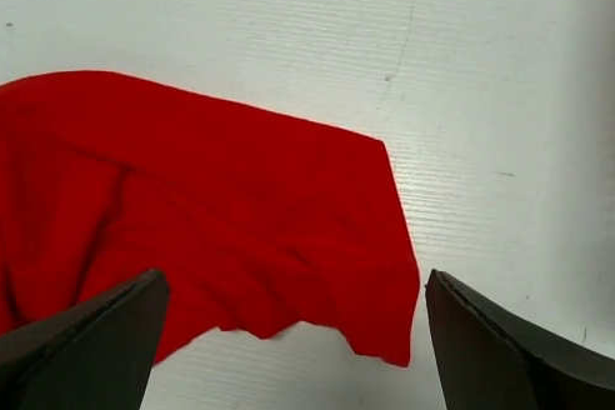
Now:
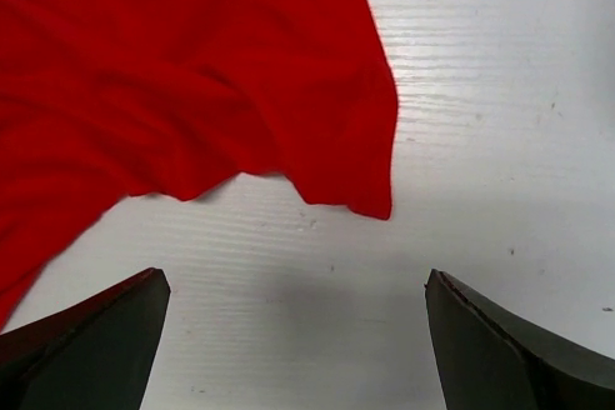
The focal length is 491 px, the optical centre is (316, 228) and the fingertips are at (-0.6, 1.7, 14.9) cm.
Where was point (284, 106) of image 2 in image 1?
[339, 278]
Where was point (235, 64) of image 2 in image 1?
[308, 246]
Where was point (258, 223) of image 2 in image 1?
[308, 359]
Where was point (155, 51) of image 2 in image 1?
[254, 231]
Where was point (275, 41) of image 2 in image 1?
[338, 233]
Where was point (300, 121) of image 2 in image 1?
[349, 290]
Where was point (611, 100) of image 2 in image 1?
[568, 297]
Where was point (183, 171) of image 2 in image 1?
[262, 317]
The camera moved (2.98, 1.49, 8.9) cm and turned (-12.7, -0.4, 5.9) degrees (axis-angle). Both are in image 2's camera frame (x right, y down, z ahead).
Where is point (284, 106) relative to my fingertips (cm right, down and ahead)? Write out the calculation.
Same point in image 1: (339, 278)
Lens distortion: small
Corrected for the turn = (339, 278) rotated by (12.7, 0.4, -5.9) degrees = (342, 166)
Shift in y = 166 − 106 = 60 px
Pixels from centre = 166 − 228 = -62 px
Depth = (focal length × move down − pixels from centre × move ahead) ÷ shift = (491 × 1.49 − (-62) × 8.9) ÷ 60 = (731.59 − (-551.8)) ÷ 60 = 1283.39 ÷ 60 = 21.4 cm
Right of the camera = (x − centre x) × depth ÷ focal length = (284 − 316) × 21.4 ÷ 491 = -1.4 cm
Down from the camera = (y − centre y) × depth ÷ focal length = (106 − 228) × 21.4 ÷ 491 = -5.3 cm
Offset = (right, down, depth) − fingertips = (-1.4, -5.3, 21.4) − (-0.6, 1.7, 14.9) = (-0.8, -7.0, 6.5) cm
Would the fingertips close on that exact spot? no
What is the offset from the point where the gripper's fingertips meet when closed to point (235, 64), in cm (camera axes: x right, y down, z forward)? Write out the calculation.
Same point in image 1: (308, 246)
Lens distortion: small
Corrected for the turn = (308, 246) rotated by (12.7, 0.4, -5.9) degrees = (308, 137)
Shift in x = 308 − 235 = 73 px
Pixels from centre = 308 − 316 = -8 px
Depth = (focal length × move right − pixels from centre × move ahead) ÷ shift = (491 × 2.98 − (-8) × 8.9) ÷ 73 = (1463.18 − (-71.2)) ÷ 73 = 1534.38 ÷ 73 = 21.0 cm
Right of the camera = (x − centre x) × depth ÷ focal length = (235 − 316) × 21.0 ÷ 491 = -3.5 cm
Down from the camera = (y − centre y) × depth ÷ focal length = (64 − 228) × 21.0 ÷ 491 = -7.0 cm
Offset = (right, down, depth) − fingertips = (-3.5, -7.0, 21.0) − (-0.6, 1.7, 14.9) = (-2.9, -8.7, 6.1) cm
Would the fingertips close on that exact spot? no
